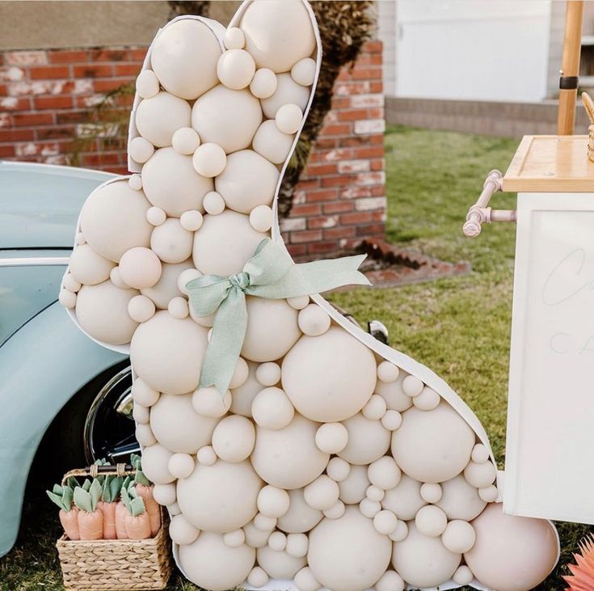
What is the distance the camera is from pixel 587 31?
31.7ft

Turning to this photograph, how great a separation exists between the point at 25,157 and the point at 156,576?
3.08 meters

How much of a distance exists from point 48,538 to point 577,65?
2.07m

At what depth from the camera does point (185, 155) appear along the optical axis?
1.63 metres

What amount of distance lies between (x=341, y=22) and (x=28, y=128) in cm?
189

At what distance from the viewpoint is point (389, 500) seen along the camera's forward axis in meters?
1.78

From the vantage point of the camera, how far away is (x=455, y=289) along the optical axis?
4.29 meters

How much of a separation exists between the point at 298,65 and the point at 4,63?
3.09m

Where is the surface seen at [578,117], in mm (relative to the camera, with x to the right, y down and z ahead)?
(3148, -1990, 8156)

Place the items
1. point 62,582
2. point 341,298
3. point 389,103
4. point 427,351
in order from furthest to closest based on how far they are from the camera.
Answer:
point 389,103, point 341,298, point 427,351, point 62,582

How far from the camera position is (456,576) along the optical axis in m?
1.80

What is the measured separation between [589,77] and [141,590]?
9648mm

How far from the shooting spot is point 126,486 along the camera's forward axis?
193 cm

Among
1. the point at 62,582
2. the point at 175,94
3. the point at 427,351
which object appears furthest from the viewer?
the point at 427,351

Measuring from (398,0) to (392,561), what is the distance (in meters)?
11.0

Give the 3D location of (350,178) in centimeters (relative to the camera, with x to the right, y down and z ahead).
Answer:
(35, -77, 481)

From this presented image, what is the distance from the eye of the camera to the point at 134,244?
1.67 metres

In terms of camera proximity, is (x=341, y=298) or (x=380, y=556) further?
(x=341, y=298)

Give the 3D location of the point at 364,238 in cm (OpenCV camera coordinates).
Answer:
(46, -39, 497)

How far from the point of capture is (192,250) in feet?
5.51

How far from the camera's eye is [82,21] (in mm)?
4172

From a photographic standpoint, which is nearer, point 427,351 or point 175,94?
point 175,94

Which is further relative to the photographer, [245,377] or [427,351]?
[427,351]
